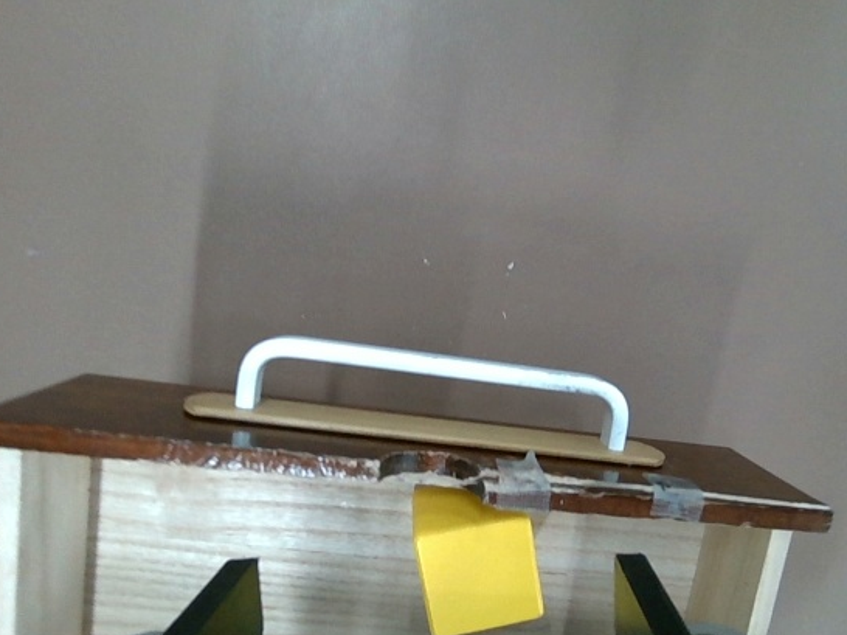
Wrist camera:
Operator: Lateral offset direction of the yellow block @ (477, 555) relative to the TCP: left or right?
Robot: I'm going with right.
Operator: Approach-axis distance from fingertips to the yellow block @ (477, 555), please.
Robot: That'd be 68 mm.
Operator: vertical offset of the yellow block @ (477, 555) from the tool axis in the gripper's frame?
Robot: The TCP, moving up or down in the gripper's own frame to center on the yellow block @ (477, 555), needs to go 29 mm down.
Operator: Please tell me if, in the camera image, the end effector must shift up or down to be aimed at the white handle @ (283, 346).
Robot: It has to go up to point at the white handle @ (283, 346).
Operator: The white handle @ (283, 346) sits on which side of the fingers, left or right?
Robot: left
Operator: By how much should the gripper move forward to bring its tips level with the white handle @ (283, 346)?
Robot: About 78 mm.
